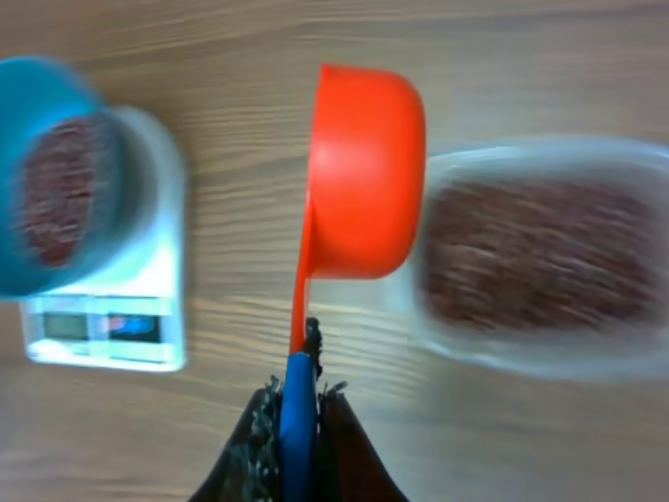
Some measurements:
What's the range from the camera to the scoop at (363,168), in cm? 11.4 centimetres
What's the range from the camera to the point at (625,444), in cm? 29.1 centimetres
What's the range from the camera to the point at (632,439), in cm? 29.0 centimetres
What's the range from the camera to the point at (459,452), in cm? 31.6 centimetres
What's the range from the camera to the point at (620,292), in cm? 28.3 centimetres
What's the range from the camera to the point at (141,28), in cm? 39.5 centimetres
Give me the depth of the point at (506,24). In cm, please. 31.5 centimetres
